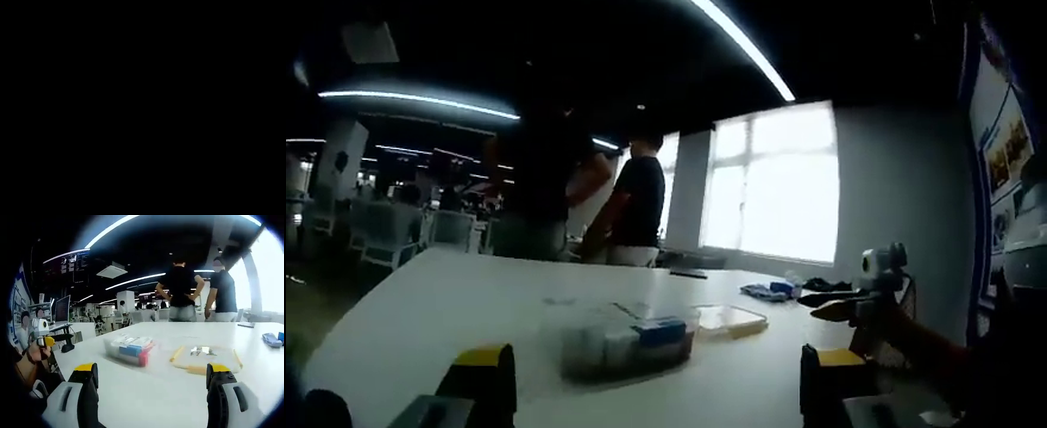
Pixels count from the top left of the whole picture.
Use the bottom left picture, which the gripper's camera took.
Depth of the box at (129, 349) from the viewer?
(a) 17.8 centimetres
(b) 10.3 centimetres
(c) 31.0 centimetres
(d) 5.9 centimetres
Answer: c
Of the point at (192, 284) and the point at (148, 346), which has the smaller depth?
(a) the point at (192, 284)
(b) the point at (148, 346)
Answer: b
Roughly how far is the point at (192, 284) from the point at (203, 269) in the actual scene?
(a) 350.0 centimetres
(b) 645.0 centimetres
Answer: a
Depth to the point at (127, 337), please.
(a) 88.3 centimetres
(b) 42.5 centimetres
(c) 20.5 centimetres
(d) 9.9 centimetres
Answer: b
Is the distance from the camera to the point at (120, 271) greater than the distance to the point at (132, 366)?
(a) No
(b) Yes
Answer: b
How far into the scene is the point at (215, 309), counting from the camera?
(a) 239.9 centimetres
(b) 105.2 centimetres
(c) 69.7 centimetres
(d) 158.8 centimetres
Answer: b
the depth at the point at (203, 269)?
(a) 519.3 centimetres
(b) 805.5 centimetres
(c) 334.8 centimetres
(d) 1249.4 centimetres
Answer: c
